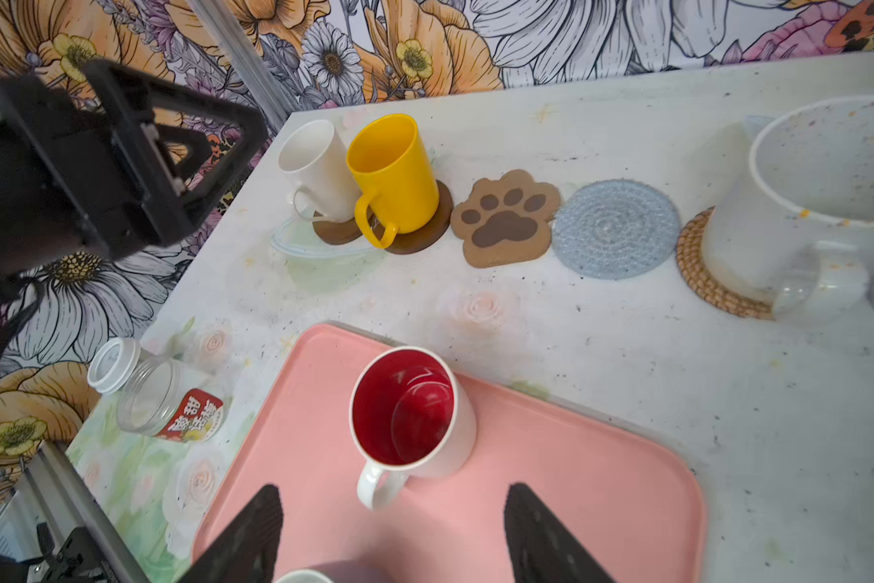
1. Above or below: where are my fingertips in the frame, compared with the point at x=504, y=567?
above
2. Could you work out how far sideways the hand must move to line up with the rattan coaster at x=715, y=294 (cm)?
right: 25.8
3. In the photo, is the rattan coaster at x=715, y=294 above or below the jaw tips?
above
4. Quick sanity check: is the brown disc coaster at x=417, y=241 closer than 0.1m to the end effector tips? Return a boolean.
false
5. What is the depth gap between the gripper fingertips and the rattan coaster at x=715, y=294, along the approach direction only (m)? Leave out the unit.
0.175
